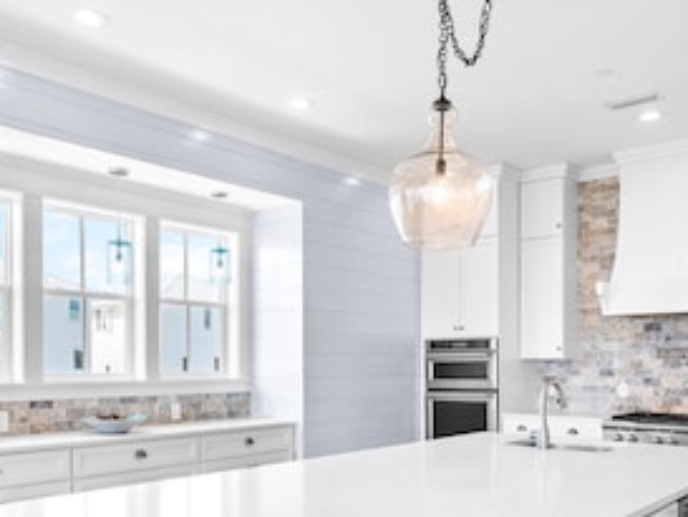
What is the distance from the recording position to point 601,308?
551 centimetres

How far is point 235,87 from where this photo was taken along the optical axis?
14.0 feet

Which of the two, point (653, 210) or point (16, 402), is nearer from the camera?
point (16, 402)

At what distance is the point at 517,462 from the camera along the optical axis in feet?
8.99

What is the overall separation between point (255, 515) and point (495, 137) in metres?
3.87

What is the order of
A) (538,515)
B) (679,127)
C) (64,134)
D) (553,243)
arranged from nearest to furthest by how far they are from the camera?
1. (538,515)
2. (64,134)
3. (679,127)
4. (553,243)

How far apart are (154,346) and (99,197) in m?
1.02

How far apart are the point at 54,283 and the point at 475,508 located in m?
3.37

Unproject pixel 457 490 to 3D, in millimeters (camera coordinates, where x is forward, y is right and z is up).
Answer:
(2172, 357, -731)

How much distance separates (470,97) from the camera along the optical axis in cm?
438

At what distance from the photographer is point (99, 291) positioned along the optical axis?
4708mm

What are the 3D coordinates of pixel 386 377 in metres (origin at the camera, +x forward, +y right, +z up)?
(5.78, 0.35, -0.98)

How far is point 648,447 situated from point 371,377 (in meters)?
2.72

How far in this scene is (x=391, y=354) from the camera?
585 cm

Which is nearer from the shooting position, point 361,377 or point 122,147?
point 122,147

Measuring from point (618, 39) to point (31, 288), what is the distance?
3444mm

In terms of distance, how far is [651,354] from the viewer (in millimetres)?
5339

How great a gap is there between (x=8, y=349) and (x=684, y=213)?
4.45m

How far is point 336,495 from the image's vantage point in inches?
81.9

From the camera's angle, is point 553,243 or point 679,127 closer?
point 679,127

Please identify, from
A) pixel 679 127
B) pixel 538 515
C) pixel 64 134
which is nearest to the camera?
pixel 538 515

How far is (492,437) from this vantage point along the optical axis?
363 cm

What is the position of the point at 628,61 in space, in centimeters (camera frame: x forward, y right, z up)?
(386, 147, 98)
